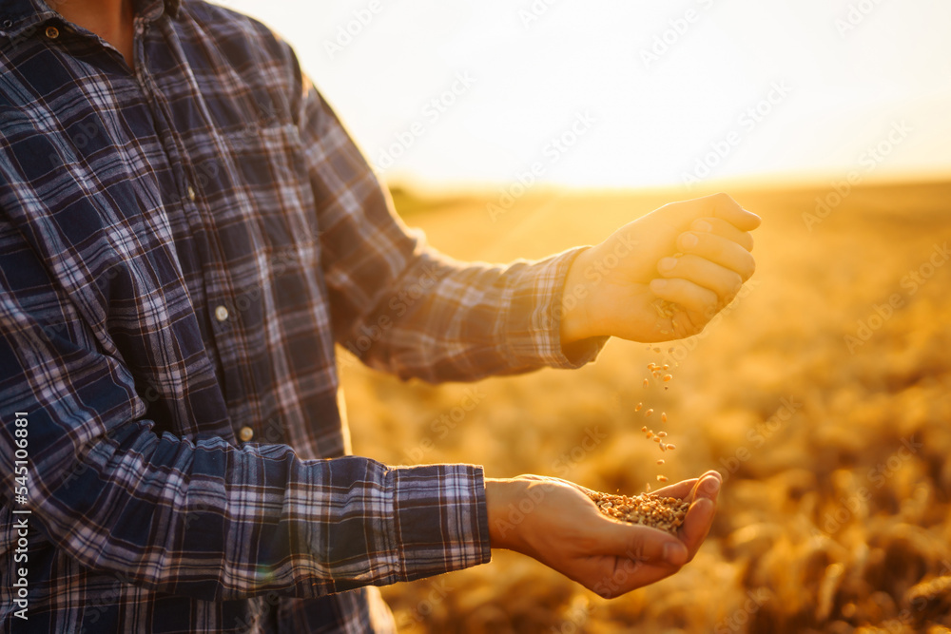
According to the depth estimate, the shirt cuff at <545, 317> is 26.8 inches from the camera.
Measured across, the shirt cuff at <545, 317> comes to 3.8 inches.
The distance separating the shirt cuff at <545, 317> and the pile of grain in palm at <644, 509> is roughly 7.4 inches.
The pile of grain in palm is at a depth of 23.3 inches.
